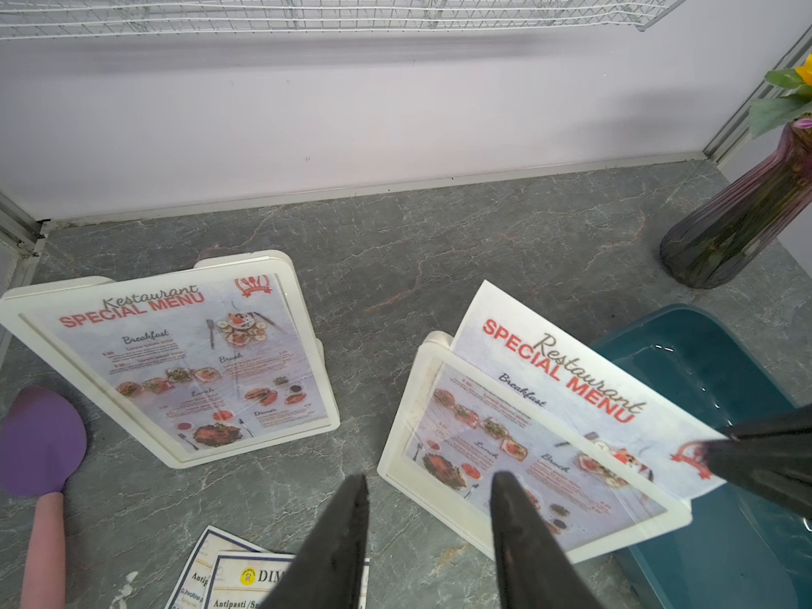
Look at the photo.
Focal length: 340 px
What forward advance puts the fingertips level with the SPECIAL MENU sheet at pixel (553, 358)?
A) 0.168 metres B) 0.076 metres

B) 0.076 metres

To get my fingers lined up with the white menu holder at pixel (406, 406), which way and how far do I move sideways in m?

left by 0.012 metres

What's the sideways correction so the jaws line up with the SPECIAL MENU sheet?
A) left by 0.065 metres B) right by 0.065 metres

B) right by 0.065 metres

